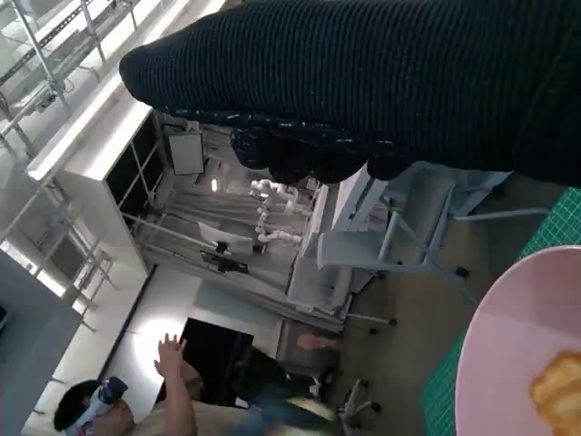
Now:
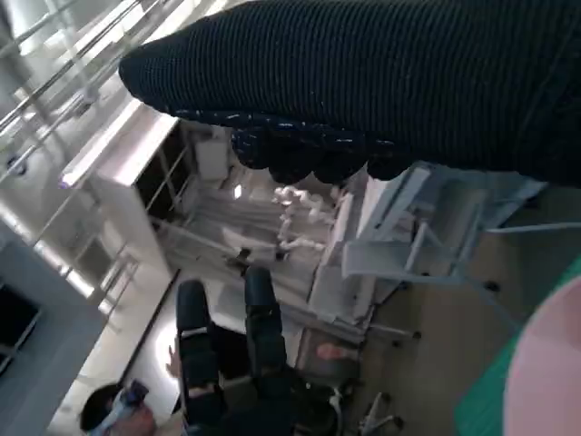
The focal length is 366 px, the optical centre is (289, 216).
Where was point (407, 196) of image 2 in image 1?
[379, 186]
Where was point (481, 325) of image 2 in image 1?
[453, 310]
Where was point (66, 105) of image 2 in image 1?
[28, 98]
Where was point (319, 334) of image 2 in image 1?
[298, 325]
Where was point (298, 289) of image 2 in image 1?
[276, 281]
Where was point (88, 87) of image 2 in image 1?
[52, 79]
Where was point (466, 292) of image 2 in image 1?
[438, 279]
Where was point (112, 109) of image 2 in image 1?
[78, 102]
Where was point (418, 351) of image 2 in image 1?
[394, 338]
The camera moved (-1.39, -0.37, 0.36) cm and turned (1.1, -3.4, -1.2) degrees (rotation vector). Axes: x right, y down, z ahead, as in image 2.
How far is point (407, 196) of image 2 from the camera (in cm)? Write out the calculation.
Same point in image 1: (379, 186)
Lens distortion: small
Without the rotation = (379, 186) rotated by (-1.1, 3.4, 1.2) degrees = (403, 195)
Parallax in x = 403 − 407 = -4 px, too small to triangulate
Estimated depth ≈ 152.0 cm
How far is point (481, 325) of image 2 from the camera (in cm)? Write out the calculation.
Same point in image 1: (453, 310)
Lens distortion: small
Without the rotation = (453, 310) rotated by (-1.1, 3.4, 1.2) degrees = (479, 324)
Parallax in x = 479 − 481 = -2 px, too small to triangulate
Estimated depth ≈ 183.0 cm
